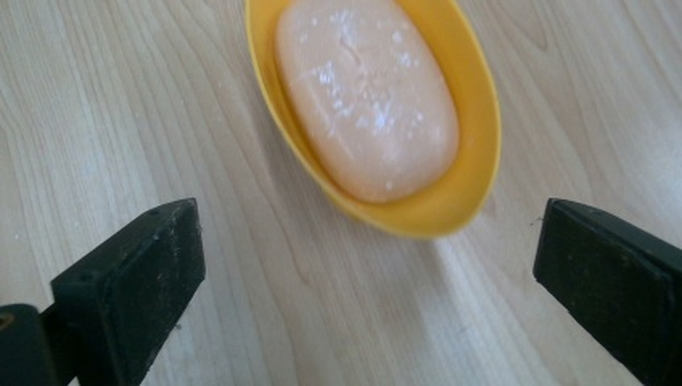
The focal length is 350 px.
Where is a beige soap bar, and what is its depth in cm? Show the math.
Position in the image: (361, 73)
Endpoints: (301, 123), (432, 58)
Size in pixels = sqrt((432 - 301)^2 + (123 - 58)^2) = 146 px
Physical size: about 5.5 cm
Depth = focal length * physical size / size in pixels = 350 * 5.5 / 146 = 13.2 cm
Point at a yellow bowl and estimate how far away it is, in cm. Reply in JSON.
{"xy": [435, 213], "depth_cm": 12.4}
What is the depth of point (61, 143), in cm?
17.7
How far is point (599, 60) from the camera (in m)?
0.179
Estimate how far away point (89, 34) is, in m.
0.187
